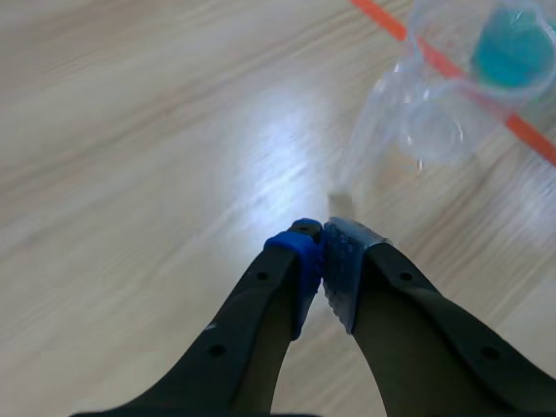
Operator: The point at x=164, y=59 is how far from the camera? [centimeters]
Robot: 31.9 cm
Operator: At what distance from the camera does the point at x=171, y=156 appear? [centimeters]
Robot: 27.4 cm
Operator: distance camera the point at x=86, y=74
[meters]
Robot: 0.304 m
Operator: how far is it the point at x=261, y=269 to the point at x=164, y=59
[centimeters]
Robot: 28.1 cm
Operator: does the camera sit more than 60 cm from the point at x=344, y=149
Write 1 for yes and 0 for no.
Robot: 0
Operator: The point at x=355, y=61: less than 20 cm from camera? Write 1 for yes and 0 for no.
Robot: 0
